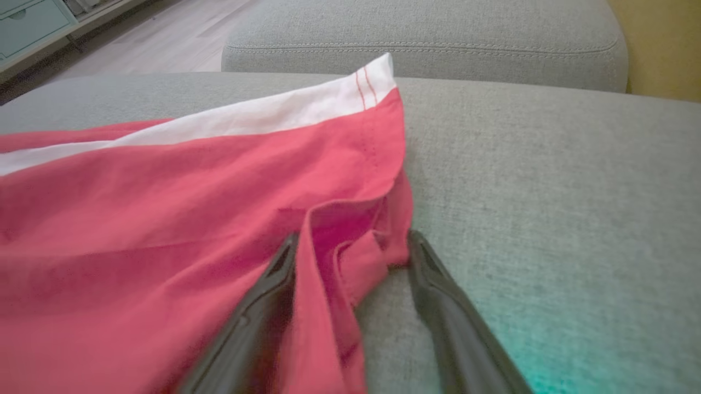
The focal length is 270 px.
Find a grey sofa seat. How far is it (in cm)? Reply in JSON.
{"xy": [519, 41], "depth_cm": 28.3}
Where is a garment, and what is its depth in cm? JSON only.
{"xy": [154, 207], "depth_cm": 10.5}
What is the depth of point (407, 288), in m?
0.091
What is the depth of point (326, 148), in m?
0.117
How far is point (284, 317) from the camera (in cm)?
8.2
